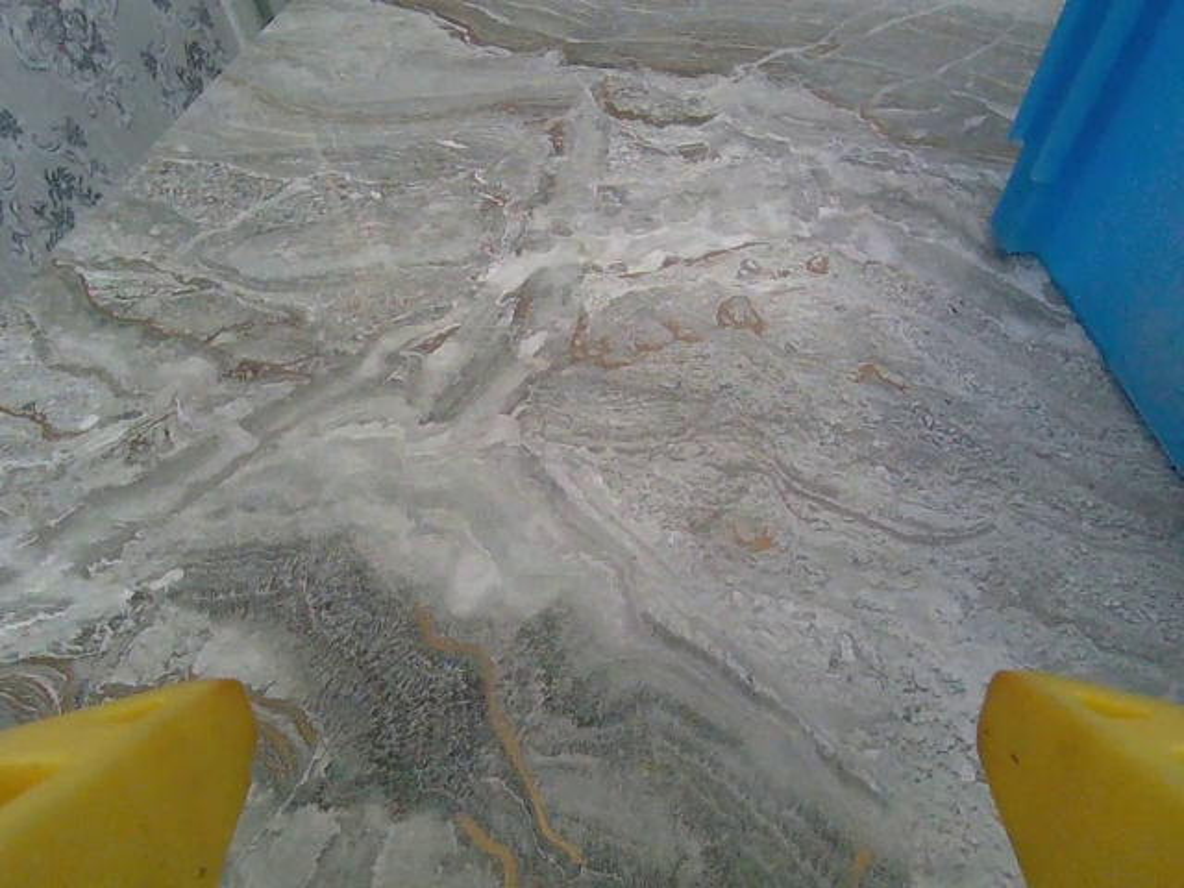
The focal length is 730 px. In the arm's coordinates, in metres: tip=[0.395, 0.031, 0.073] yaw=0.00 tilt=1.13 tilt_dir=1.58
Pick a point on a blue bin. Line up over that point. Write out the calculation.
Blue bin: pixel (1110, 204)
Spot straight below the gripper: (618, 816)
Offset right in the picture ≈ 0.130 m
Offset up in the picture ≈ 0.135 m
Picture right, in the arm's axes = (cos(yaw), sin(yaw)) = (cos(0.00), sin(0.00)) = (1.000, 0.000)
Picture up, in the arm's axes = (-sin(yaw), cos(yaw)) = (0.000, 1.000)
Move = offset right * picture right + offset up * picture up = 0.130 * (1.000, 0.000) + 0.135 * (0.000, 1.000) = (0.130, 0.135) m
New position = tip + move = (0.395, 0.031) + (0.130, 0.135) = (0.525, 0.166) m
Distance to move = sqrt(0.130^2 + 0.135^2) = 0.187 m
Lined up already (within 0.02 m)? 0.187 >= 0.02, so no
